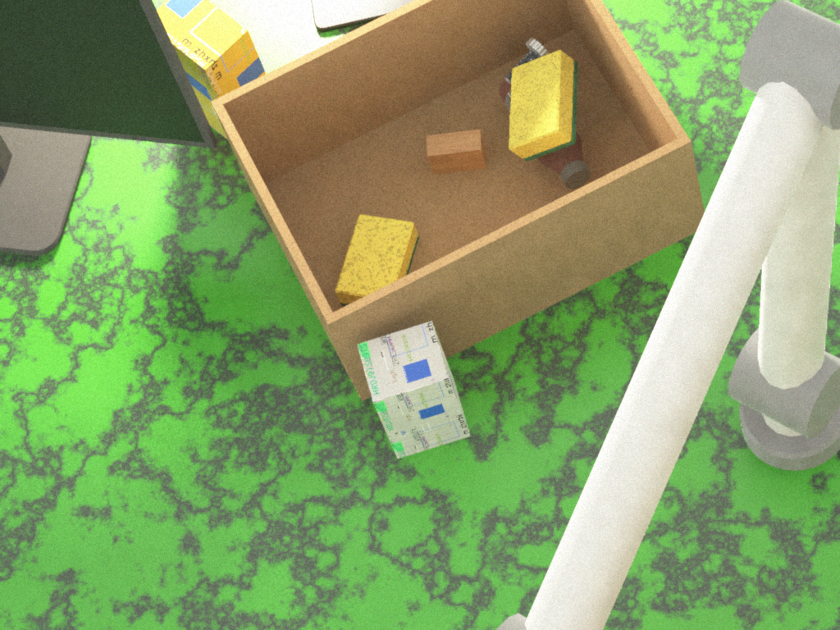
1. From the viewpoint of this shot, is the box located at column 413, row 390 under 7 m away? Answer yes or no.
yes
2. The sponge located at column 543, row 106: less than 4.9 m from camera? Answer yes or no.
yes
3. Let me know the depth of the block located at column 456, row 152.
3.04 m from the camera.
